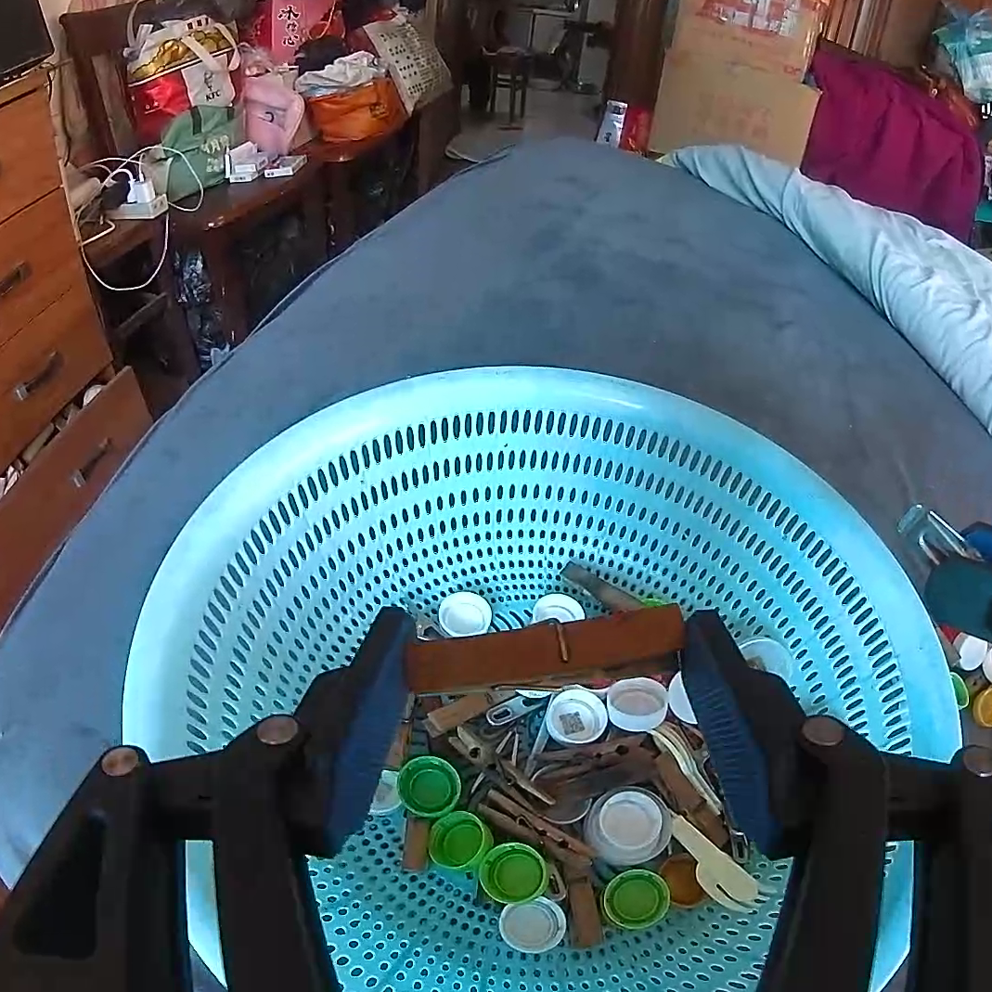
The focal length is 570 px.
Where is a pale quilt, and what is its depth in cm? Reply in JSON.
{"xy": [963, 315], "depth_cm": 60.4}
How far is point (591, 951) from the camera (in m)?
0.188
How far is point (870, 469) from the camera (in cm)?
47.8
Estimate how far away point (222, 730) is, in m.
0.180
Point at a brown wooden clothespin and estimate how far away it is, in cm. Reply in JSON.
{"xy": [546, 650], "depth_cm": 10.9}
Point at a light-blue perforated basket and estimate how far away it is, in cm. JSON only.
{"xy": [508, 467], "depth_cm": 32.4}
